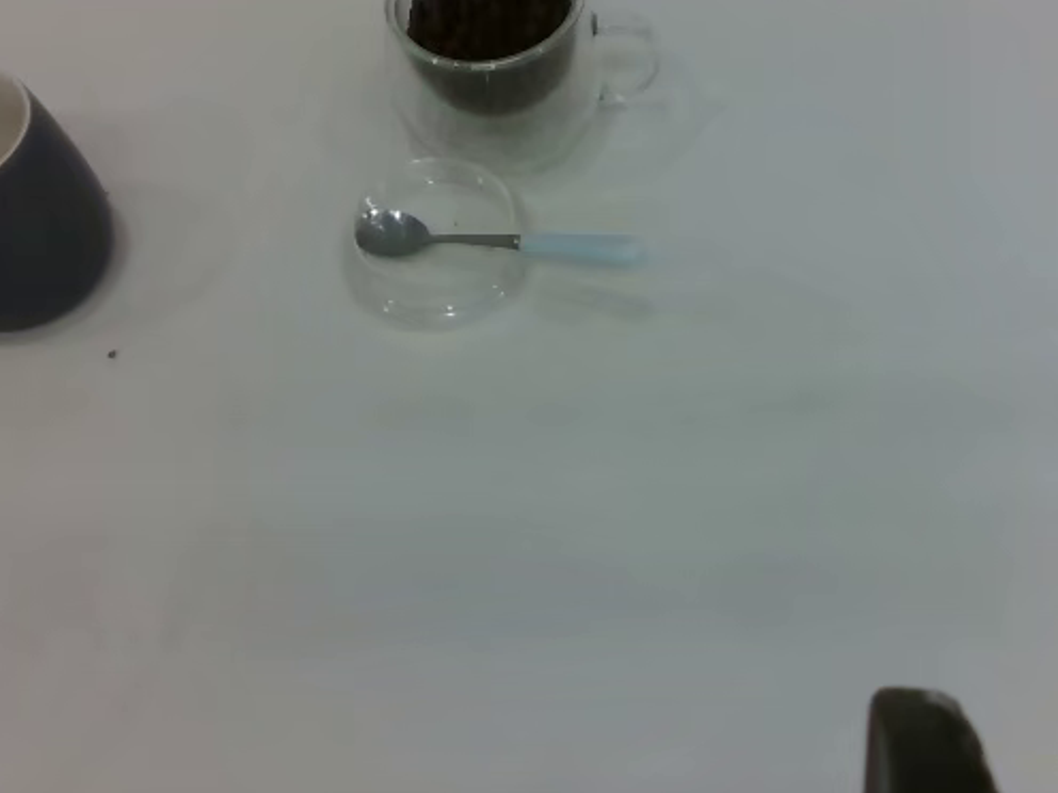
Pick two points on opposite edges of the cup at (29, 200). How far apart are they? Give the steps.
Physical size ~ 10.2 cm
Endpoints: (29, 92), (29, 329)
Size in pixels = 329 - 92 = 237 px
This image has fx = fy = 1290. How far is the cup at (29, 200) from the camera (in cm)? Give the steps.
Depth = focal length * physical size / size in pixels = 1290 * 10.2 / 237 = 55.5 cm
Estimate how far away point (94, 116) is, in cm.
62.6
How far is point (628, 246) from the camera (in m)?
0.572
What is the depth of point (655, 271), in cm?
56.5
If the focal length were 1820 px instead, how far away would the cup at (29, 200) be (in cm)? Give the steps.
Depth = focal length * physical size / size in pixels = 1820 * 10.2 / 237 = 78.3 cm
